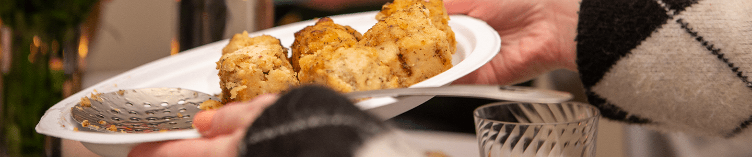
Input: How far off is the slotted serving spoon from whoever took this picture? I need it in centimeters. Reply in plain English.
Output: The picture puts the slotted serving spoon at a depth of 32.7 cm.
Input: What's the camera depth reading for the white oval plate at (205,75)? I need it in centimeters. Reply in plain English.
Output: The camera sees the white oval plate at (205,75) at a depth of 39.0 cm.
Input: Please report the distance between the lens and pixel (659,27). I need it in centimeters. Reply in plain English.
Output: The distance between the lens and pixel (659,27) is 38.0 cm.
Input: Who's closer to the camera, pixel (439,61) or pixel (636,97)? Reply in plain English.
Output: Of pixel (439,61) and pixel (636,97), the one in front from the camera's view is pixel (439,61).
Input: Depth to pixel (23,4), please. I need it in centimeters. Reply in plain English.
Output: Pixel (23,4) has a depth from the camera of 48.5 cm.
